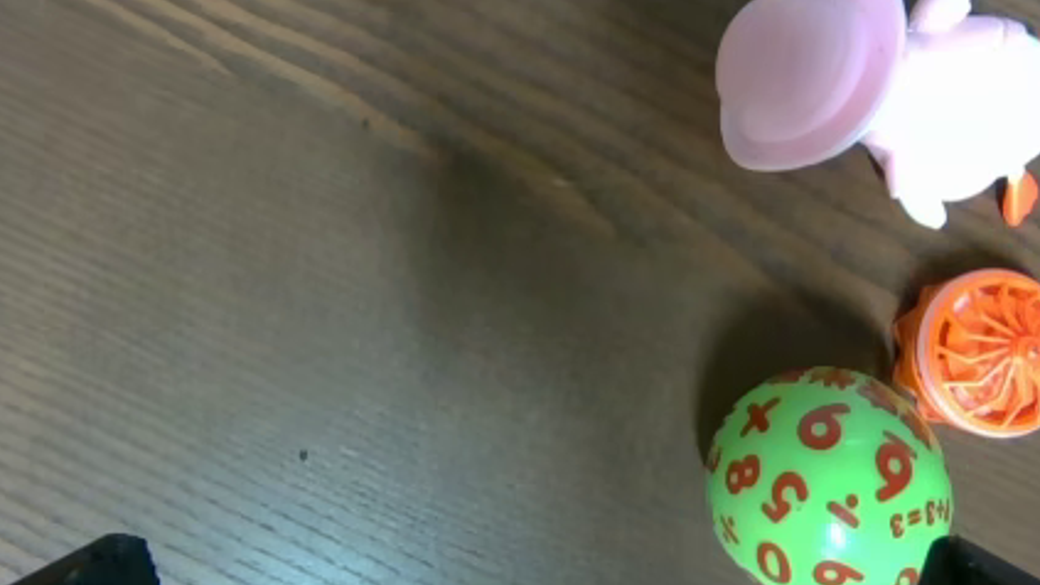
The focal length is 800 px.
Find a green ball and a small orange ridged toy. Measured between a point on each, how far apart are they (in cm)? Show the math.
Green ball: at (829, 490), depth ~ 19.8 cm
Small orange ridged toy: at (989, 335), depth ~ 24.4 cm
Offset across the image ~ 7.6 cm
Depth offset = 24.4 - 19.8 = 4.6 cm
Total distance = sqrt(offset across the image**2 + depth offset**2) = sqrt(7.6**2 + 4.6**2) = 8.9 cm
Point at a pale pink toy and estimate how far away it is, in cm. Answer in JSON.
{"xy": [940, 87], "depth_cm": 23.6}
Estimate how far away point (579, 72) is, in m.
0.27
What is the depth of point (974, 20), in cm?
23.9
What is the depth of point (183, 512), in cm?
24.6
